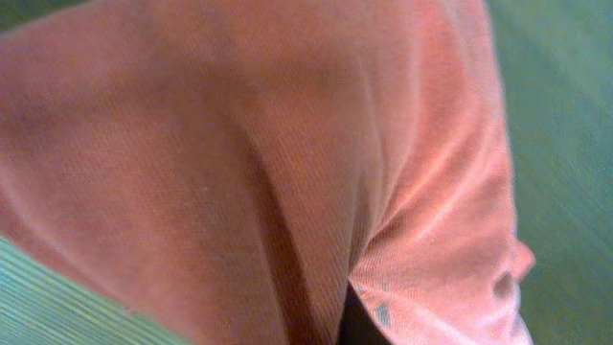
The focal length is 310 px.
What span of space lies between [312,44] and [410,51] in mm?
62

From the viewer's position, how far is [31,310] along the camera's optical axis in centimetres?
13.3

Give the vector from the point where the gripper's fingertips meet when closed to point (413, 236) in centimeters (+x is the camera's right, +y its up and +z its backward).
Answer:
(6.2, -0.3, -8.3)

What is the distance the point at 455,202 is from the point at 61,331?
0.212 metres

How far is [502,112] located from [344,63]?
0.380 feet

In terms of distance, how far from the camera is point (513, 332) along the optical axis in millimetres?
199

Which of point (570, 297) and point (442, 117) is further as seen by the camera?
point (570, 297)

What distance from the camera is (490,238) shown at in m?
0.196

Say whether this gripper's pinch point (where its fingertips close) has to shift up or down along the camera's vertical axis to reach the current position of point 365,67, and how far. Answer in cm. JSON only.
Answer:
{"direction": "up", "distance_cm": 9.3}

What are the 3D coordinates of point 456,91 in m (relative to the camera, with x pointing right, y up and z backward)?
(0.093, 0.051, -0.193)

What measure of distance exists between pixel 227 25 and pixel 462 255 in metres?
0.186

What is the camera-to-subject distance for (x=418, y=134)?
0.184 metres

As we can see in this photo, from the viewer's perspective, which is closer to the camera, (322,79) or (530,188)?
(322,79)

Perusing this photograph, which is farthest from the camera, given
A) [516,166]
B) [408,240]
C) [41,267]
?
[516,166]

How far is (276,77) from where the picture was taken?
0.512ft

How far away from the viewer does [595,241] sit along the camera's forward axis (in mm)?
223

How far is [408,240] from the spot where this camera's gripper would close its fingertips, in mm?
101

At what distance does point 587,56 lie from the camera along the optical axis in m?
0.228

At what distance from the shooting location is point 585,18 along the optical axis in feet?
0.749

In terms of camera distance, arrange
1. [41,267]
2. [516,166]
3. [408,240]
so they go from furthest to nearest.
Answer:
[516,166], [408,240], [41,267]

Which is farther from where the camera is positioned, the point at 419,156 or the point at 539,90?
the point at 539,90

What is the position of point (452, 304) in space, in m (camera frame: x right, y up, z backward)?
(0.087, -0.078, -0.184)

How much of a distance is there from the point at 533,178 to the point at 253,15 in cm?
20.7

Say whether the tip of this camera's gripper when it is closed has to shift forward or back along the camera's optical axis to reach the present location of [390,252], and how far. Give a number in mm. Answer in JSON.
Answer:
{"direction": "forward", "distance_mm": 78}

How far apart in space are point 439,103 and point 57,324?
22.6 centimetres

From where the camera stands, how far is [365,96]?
17.3 centimetres

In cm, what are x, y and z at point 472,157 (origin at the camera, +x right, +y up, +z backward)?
(10.4, 1.0, -19.4)
